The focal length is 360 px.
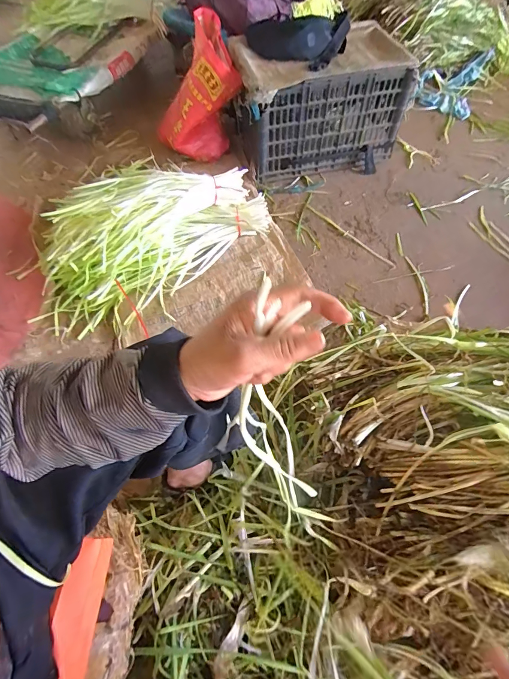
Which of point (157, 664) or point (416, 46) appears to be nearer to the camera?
point (157, 664)

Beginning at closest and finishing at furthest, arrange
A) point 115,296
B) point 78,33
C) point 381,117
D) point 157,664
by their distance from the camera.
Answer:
point 157,664
point 115,296
point 381,117
point 78,33

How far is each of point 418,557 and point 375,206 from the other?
1.025m

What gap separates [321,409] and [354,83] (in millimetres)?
995

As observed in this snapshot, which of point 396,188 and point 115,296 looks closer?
point 115,296

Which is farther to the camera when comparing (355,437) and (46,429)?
(355,437)

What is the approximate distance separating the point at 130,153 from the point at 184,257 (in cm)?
61.4

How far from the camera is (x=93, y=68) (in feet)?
4.438

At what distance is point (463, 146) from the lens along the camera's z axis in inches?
53.38

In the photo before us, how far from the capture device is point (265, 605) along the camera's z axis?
22.83 inches

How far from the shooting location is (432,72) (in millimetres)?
1560

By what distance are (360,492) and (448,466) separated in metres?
0.155

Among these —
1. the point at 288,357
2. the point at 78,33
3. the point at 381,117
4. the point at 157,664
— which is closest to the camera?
the point at 288,357

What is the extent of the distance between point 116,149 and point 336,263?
0.944 metres

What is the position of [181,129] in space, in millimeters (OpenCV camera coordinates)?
(-253, -725, 1227)

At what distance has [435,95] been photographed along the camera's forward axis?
151.3 cm

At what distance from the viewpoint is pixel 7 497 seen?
14.64 inches

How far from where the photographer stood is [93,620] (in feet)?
1.594

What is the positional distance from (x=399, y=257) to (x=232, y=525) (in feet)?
2.852

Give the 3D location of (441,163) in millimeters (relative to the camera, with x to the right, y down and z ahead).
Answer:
(687, -649, 1308)

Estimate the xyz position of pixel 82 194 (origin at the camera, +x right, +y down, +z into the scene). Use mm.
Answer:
(-474, -400, 982)

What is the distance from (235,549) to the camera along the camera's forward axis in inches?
24.01

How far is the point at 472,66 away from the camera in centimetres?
158.2
